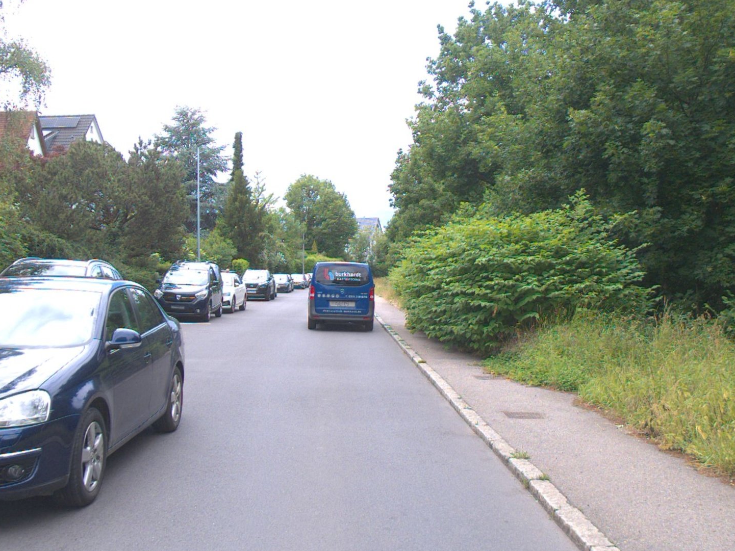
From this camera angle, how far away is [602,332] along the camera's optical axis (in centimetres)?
1218

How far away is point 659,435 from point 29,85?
1721 centimetres

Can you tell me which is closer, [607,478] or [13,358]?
[13,358]

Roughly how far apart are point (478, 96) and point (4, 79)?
50.9 ft

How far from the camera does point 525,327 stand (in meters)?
14.2

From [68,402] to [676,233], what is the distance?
13.3m

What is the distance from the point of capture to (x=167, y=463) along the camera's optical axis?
22.0 feet

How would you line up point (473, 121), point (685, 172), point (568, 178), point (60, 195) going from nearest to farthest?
1. point (685, 172)
2. point (568, 178)
3. point (60, 195)
4. point (473, 121)

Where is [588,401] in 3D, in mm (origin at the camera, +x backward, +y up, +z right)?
(-9762, -1424, 2619)

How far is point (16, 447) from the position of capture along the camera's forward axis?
16.4ft

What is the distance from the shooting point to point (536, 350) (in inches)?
493

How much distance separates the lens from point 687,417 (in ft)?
23.5

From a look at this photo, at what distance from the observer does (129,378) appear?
624cm

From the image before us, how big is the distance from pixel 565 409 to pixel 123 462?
5221mm

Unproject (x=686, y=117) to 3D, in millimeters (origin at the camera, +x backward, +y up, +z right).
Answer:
(-16649, 3038, 6438)

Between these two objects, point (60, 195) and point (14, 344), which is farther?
point (60, 195)

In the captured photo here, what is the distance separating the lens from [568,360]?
1148 cm

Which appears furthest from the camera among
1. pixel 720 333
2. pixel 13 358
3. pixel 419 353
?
pixel 419 353

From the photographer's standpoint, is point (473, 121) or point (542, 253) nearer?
point (542, 253)

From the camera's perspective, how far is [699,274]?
53.5 ft

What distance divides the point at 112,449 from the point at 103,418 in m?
0.42

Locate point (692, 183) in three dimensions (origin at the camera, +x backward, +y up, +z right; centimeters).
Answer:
(-1646, 175, 648)

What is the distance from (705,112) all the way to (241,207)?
5342 cm
